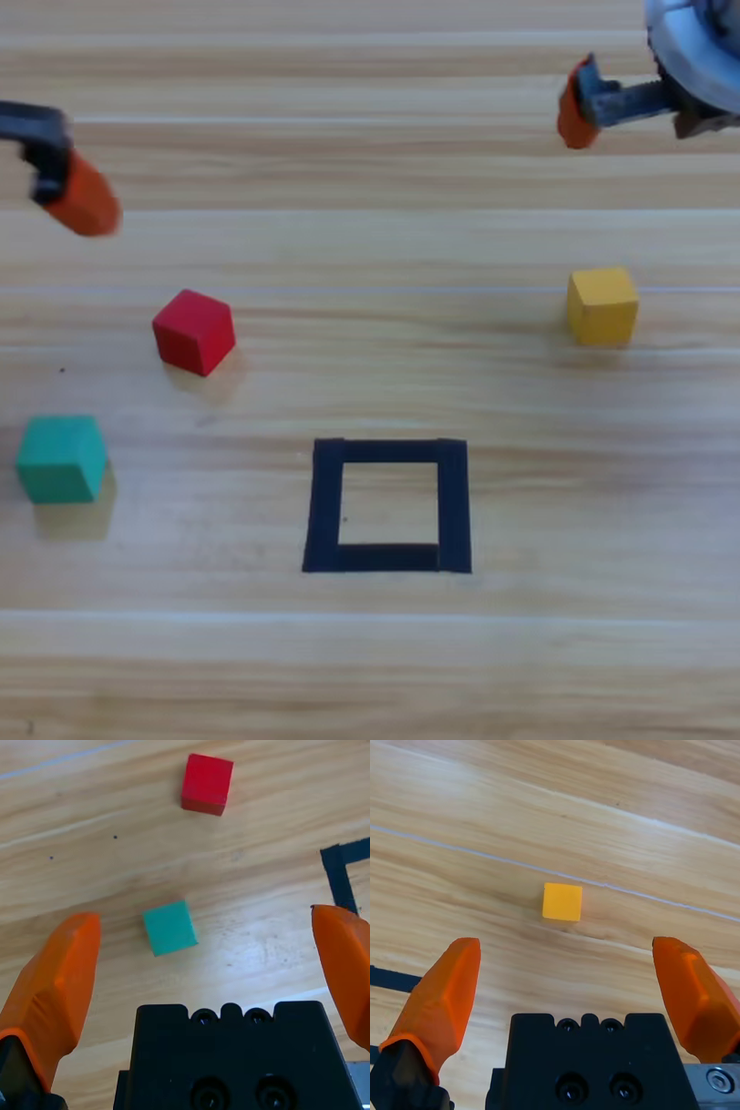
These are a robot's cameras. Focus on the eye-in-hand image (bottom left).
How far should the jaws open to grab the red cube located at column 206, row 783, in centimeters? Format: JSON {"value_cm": 4.1}
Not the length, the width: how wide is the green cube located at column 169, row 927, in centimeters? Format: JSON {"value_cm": 4.0}
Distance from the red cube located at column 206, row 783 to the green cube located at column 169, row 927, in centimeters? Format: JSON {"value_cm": 12.8}
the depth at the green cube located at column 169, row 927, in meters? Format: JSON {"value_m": 0.311}
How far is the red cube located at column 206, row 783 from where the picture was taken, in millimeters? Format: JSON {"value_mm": 309}
